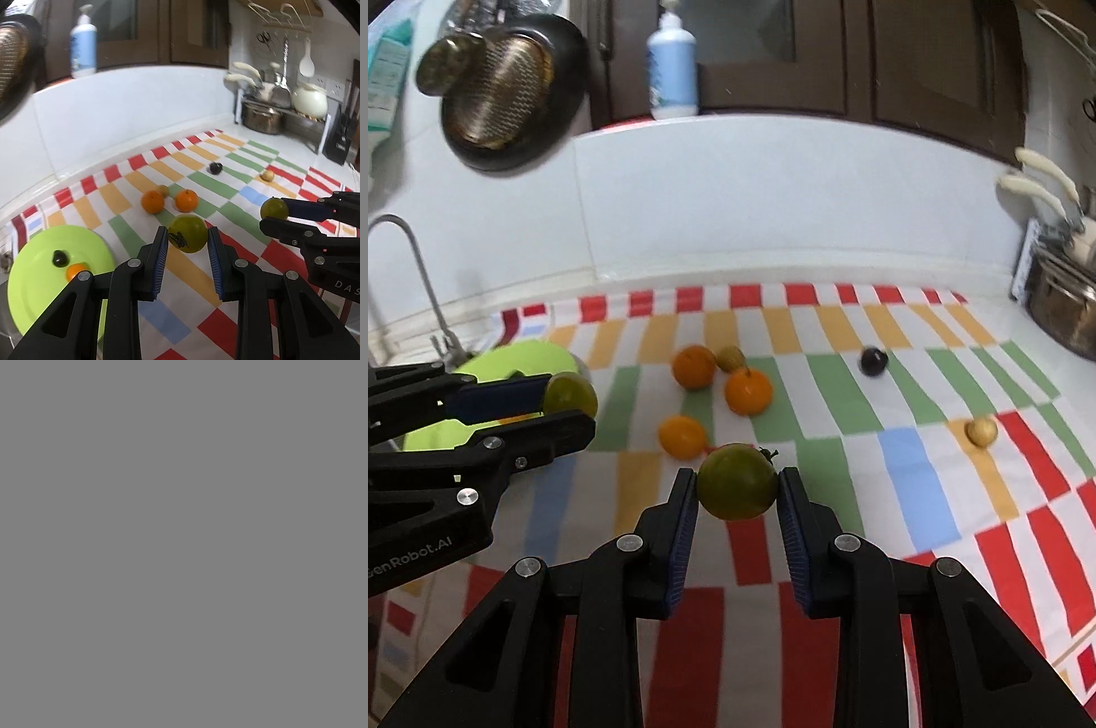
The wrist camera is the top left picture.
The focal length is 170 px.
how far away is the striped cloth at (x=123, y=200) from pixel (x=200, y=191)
156 mm
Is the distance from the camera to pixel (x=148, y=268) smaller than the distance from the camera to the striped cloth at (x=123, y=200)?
yes
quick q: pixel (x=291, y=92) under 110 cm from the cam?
yes
